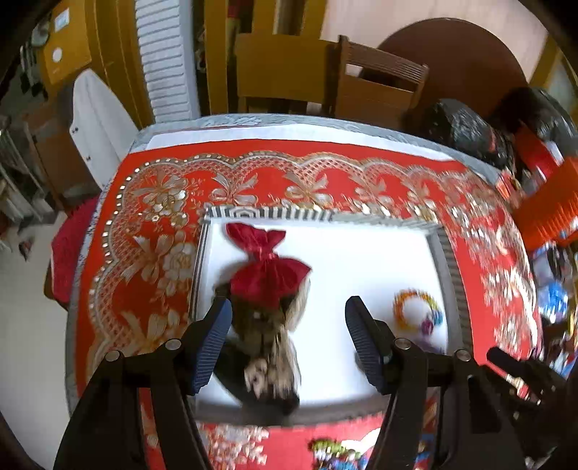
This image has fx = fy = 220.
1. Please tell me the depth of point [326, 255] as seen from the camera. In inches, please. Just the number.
10.3
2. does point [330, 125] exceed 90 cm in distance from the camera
nope
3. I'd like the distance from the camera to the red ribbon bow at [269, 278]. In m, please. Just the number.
0.204
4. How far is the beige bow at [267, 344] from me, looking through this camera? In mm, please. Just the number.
177
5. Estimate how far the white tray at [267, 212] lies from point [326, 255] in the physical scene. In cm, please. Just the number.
8.5
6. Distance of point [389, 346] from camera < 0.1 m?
yep
